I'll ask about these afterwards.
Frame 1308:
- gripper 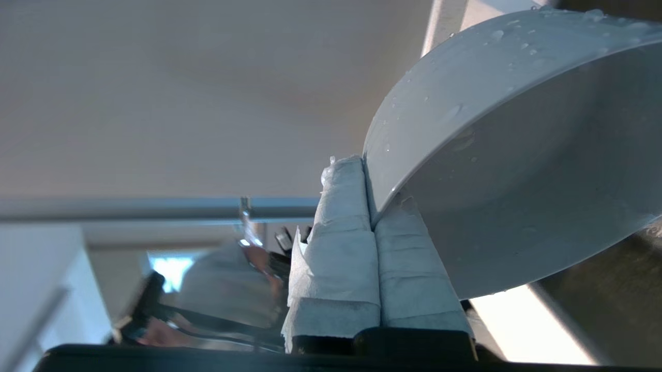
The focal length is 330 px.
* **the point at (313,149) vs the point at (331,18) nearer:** the point at (331,18)
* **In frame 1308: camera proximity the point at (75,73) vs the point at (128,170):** the point at (75,73)
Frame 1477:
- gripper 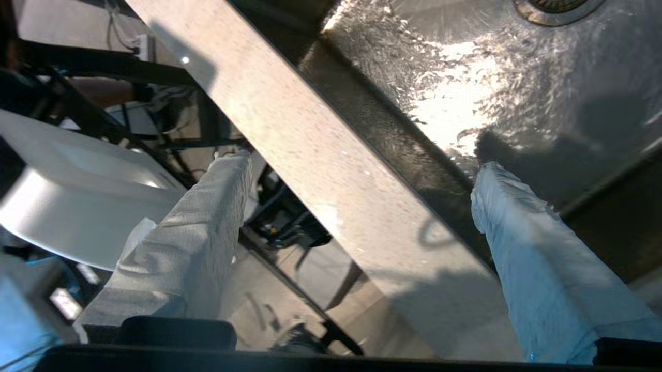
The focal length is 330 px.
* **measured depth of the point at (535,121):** 49 centimeters
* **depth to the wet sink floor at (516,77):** 48 centimeters
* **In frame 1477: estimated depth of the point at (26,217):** 28 centimeters
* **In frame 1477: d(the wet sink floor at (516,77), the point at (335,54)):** 29 centimeters
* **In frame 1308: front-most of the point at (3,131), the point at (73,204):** the point at (3,131)
